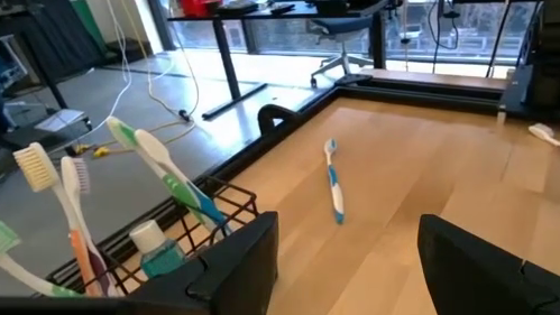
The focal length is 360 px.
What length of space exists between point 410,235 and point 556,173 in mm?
219

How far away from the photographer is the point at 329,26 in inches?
114.48

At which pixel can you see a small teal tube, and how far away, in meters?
(158, 248), 0.309 meters

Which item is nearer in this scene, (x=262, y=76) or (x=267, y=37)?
(x=262, y=76)

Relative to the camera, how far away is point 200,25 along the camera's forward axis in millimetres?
4525

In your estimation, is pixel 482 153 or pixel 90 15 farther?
pixel 90 15

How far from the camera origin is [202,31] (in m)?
4.552

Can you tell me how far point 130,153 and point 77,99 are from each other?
1.804m

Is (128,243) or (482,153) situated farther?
(482,153)

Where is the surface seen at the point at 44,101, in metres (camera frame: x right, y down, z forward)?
(-2.230, -0.531, 3.666)

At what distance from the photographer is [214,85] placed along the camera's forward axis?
12.274ft

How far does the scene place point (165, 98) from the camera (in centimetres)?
366.9

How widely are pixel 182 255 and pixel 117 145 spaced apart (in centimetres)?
280.9

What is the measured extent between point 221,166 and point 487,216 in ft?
1.180

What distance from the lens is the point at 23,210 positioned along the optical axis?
2265 mm

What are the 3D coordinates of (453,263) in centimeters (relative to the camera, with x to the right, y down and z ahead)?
(4.0, 2.5, 8.0)

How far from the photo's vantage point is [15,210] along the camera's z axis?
2.280m

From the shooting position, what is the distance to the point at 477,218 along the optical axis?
15.15 inches
